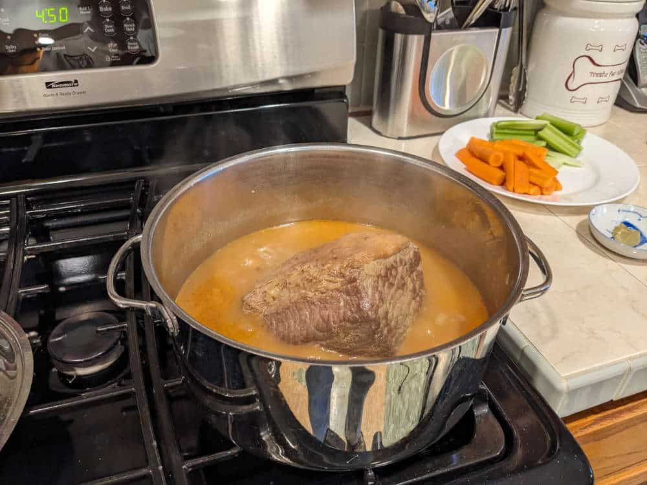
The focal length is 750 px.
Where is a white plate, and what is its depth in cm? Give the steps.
Pixel: (574, 181)
Opposite edges: (438, 144), (638, 183)
Apparent size = √((638 - 438)² + (183 - 144)²) = 204 px
Physical size ≈ 25.8 cm
Depth = focal length · physical size / apparent size = 750 · 25.8 / 204 = 94.9 cm
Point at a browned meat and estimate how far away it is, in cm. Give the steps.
Pixel: (345, 294)
Opposite edges: (244, 310), (422, 281)
Apparent size = √((422 - 244)² + (310 - 281)²) = 180 px
Physical size ≈ 17.3 cm
Depth = focal length · physical size / apparent size = 750 · 17.3 / 180 = 72.1 cm
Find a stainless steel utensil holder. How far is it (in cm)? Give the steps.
Pixel: (437, 73)
Opposite edges: (373, 104), (509, 39)
Apparent size = √((509 - 373)² + (104 - 39)²) = 151 px
Physical size ≈ 19.6 cm
Depth = focal length · physical size / apparent size = 750 · 19.6 / 151 = 97.4 cm
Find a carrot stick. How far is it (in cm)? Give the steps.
Pixel: (481, 168)
Opposite edges: (456, 152), (503, 182)
Apparent size = √((503 - 456)² + (182 - 152)²) = 56 px
Physical size ≈ 6.8 cm
Depth = focal length · physical size / apparent size = 750 · 6.8 / 56 = 91.1 cm
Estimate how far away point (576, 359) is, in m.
0.693
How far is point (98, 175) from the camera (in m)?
0.826
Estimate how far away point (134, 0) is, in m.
0.744
